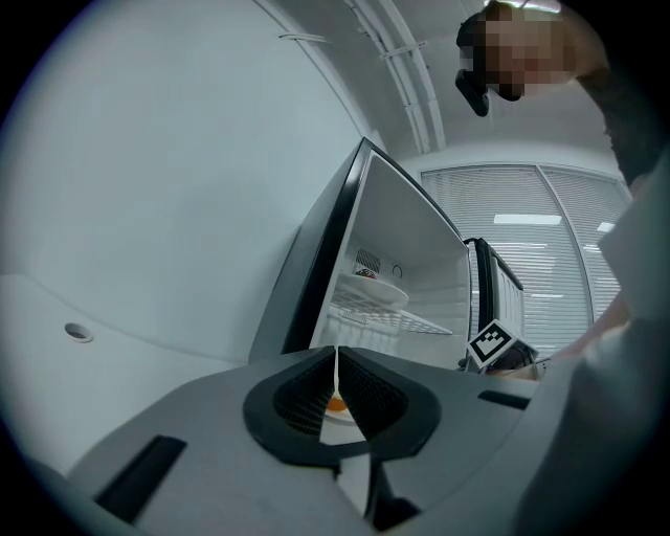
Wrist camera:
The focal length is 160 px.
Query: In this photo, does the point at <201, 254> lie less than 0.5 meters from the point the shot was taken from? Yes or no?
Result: Yes
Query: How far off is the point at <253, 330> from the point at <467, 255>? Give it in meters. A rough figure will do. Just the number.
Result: 0.62
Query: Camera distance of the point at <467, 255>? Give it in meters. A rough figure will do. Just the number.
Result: 0.37
